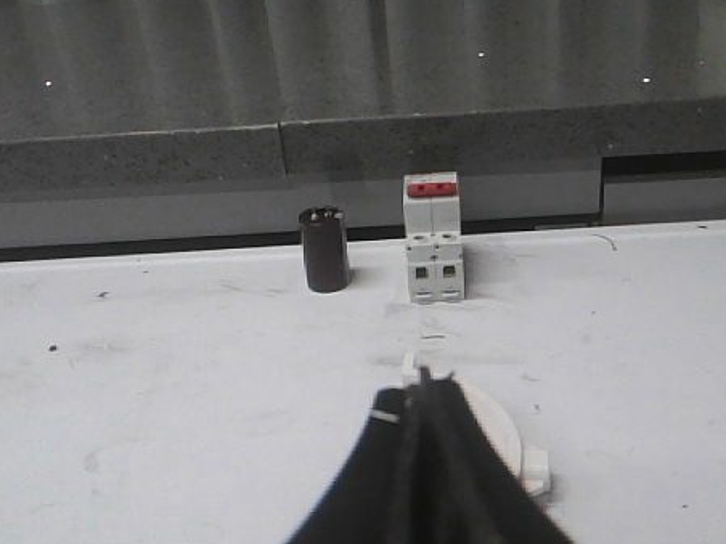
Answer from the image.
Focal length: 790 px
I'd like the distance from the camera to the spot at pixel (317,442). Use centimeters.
40.2
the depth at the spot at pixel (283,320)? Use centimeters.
50.7
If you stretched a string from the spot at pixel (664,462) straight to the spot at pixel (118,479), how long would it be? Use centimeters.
25.6
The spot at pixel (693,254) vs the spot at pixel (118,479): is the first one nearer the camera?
No
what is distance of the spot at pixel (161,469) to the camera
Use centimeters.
39.7
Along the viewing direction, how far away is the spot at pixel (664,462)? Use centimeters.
36.1
